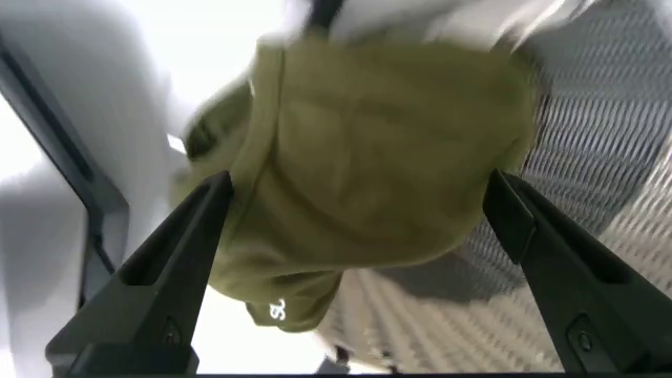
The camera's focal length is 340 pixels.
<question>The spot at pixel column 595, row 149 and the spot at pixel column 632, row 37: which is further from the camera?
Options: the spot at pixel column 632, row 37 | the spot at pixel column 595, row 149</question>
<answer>the spot at pixel column 595, row 149</answer>
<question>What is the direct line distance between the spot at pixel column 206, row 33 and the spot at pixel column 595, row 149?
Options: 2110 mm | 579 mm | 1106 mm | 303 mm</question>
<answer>579 mm</answer>
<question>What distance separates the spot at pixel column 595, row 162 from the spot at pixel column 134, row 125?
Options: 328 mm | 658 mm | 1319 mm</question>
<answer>658 mm</answer>
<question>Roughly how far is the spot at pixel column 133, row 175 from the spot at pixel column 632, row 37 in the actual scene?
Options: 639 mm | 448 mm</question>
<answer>639 mm</answer>
